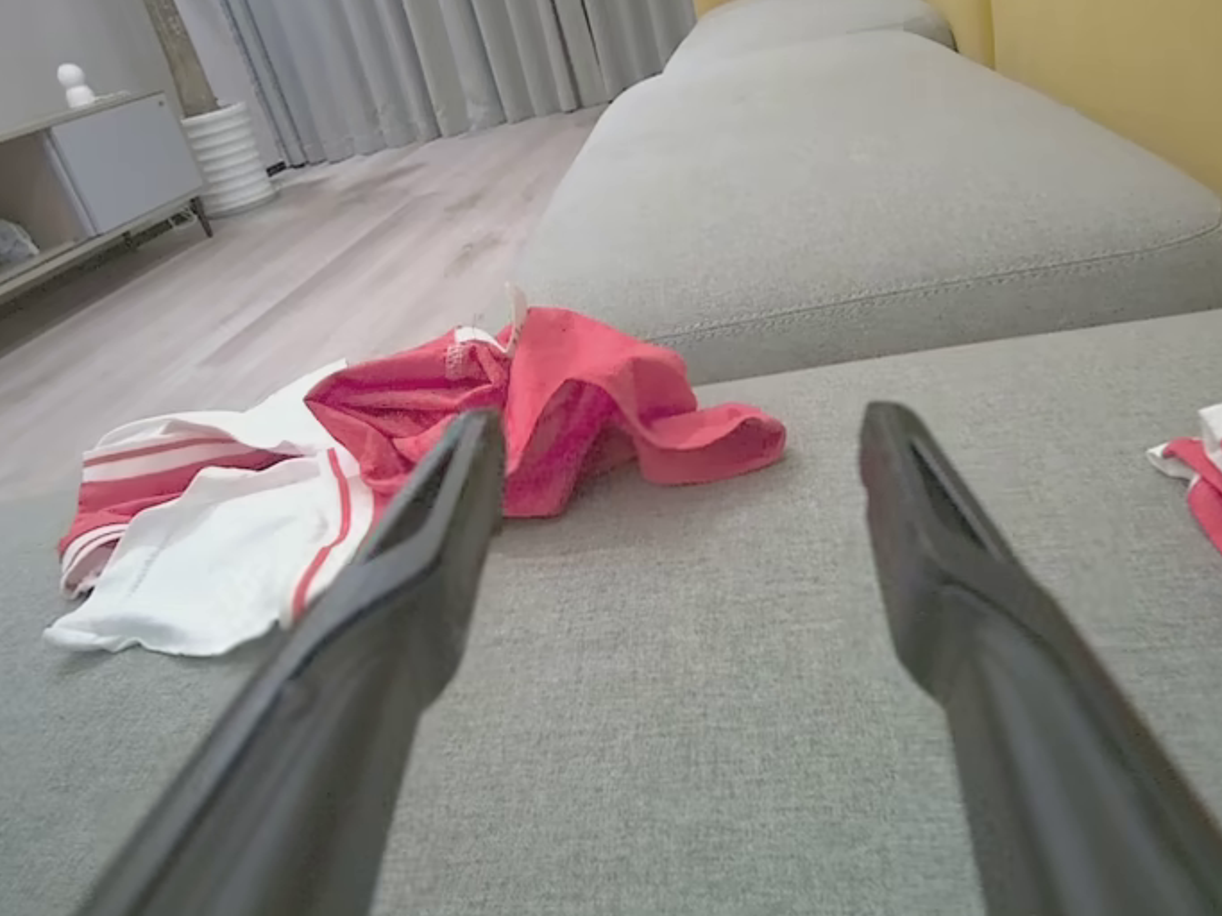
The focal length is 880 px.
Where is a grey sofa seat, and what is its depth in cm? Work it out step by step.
Pixel: (832, 201)
Edge pixels: (529, 245), (1150, 154)
Apparent size = √((1150 − 529)² + (245 − 154)²) = 628 px
Actual size ≈ 49.9 cm
Distance = focal length × actual size ÷ apparent size = 880 × 49.9 ÷ 628 = 69.9 cm
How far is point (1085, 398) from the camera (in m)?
0.33
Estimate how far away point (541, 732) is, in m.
0.23
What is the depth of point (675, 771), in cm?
21.5
